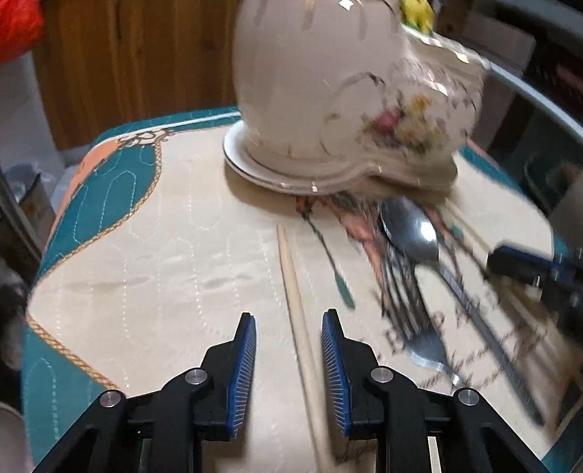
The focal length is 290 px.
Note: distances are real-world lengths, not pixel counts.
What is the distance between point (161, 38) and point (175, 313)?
0.975 metres

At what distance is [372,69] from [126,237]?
156 mm

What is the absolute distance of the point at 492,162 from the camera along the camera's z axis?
0.285m

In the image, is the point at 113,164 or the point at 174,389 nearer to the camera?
the point at 174,389

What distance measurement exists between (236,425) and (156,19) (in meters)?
1.038

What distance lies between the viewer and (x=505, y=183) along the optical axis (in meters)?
0.255

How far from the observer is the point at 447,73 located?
0.437ft

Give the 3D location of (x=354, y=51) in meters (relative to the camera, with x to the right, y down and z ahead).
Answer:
(0.028, -0.083, 0.110)

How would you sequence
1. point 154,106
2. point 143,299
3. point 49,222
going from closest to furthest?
point 143,299 → point 49,222 → point 154,106

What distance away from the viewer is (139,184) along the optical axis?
6.88 inches

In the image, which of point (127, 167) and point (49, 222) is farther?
point (49, 222)

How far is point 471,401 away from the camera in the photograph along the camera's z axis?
59 mm

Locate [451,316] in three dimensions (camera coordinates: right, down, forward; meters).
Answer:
(0.090, 0.044, 0.143)

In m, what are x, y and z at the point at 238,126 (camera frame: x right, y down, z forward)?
(-0.038, -0.081, 0.201)

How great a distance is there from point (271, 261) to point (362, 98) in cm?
9.6

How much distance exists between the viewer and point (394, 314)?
0.461ft

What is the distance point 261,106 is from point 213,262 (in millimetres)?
85

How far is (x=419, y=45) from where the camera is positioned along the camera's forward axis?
5.09 inches

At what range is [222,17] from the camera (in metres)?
0.721

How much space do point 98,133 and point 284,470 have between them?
1.209 meters

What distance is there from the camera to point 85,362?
0.098 m

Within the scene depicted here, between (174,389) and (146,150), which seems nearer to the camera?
(174,389)

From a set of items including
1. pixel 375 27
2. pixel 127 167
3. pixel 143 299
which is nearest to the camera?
pixel 375 27
